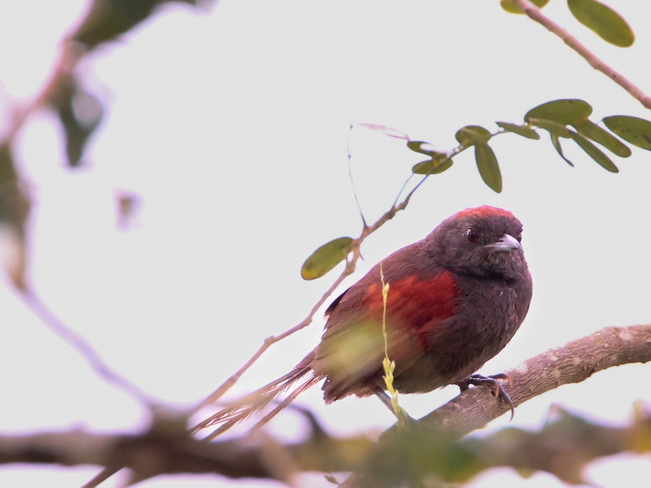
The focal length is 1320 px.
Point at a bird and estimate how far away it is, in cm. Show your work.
Pixel: (415, 318)
Edge pixels: (212, 434), (521, 254)
Apparent size = sqrt((521 - 212)^2 + (434 - 254)^2) = 358 px
True size ≈ 13.0 cm
Depth = focal length * true size / apparent size = 1320 * 13.0 / 358 = 47.9 cm
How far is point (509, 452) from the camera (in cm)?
22.3
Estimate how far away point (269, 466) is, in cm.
21.6
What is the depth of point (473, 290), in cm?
49.5
